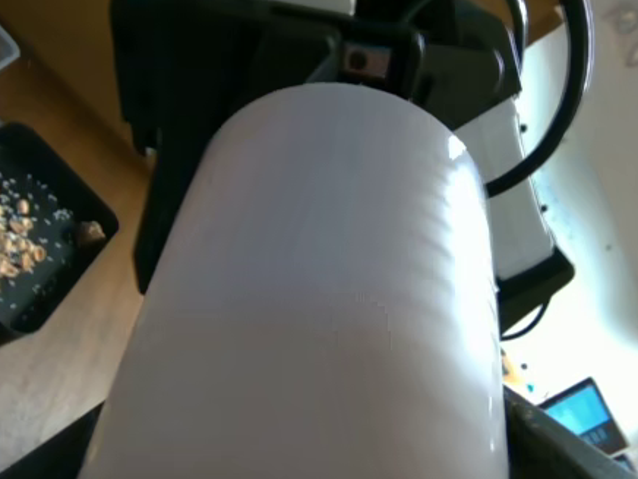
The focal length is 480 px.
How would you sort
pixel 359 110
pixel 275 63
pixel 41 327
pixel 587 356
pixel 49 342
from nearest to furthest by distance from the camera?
pixel 359 110
pixel 275 63
pixel 41 327
pixel 49 342
pixel 587 356

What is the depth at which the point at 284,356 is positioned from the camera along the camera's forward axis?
0.209ft

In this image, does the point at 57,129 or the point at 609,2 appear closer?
the point at 57,129

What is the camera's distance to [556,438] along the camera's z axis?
0.07 meters

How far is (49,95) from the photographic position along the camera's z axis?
752 mm

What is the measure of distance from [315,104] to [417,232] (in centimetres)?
3.6

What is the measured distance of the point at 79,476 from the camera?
0.06 metres

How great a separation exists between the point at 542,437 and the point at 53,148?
0.77 m

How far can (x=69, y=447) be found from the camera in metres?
0.07

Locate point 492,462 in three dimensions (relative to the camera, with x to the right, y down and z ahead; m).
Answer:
(0.024, 0.031, 0.067)

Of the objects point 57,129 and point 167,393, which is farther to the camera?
point 57,129

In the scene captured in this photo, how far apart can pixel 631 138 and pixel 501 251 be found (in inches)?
127.93

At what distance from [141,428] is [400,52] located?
130 mm

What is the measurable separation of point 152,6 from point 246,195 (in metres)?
0.09

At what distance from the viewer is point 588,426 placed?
5.443ft

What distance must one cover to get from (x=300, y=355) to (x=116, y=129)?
874 millimetres

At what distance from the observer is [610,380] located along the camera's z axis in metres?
3.65

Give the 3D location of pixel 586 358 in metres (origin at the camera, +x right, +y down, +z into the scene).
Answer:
(2.050, 0.911, 3.638)

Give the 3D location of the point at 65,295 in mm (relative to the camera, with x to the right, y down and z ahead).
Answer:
(-282, 62, 524)

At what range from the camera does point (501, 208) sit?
1.134ft

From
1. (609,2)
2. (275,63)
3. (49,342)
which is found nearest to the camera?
(275,63)

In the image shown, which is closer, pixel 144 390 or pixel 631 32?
pixel 144 390

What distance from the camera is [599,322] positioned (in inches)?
138.11
